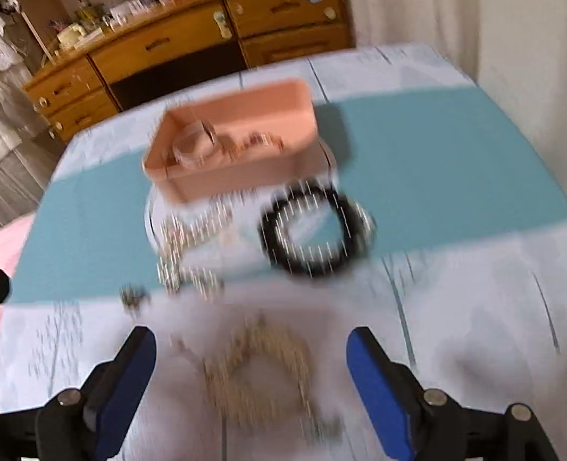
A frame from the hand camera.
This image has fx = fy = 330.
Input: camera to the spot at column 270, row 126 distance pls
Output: Estimated at 36.9 centimetres.
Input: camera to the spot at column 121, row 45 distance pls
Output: Estimated at 83.9 centimetres.
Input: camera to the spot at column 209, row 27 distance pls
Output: Estimated at 84.1 centimetres.
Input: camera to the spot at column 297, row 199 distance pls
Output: Estimated at 28.7 centimetres.
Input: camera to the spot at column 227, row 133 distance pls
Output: Estimated at 37.8 centimetres.
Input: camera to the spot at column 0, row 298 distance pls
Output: Estimated at 11.6 centimetres.
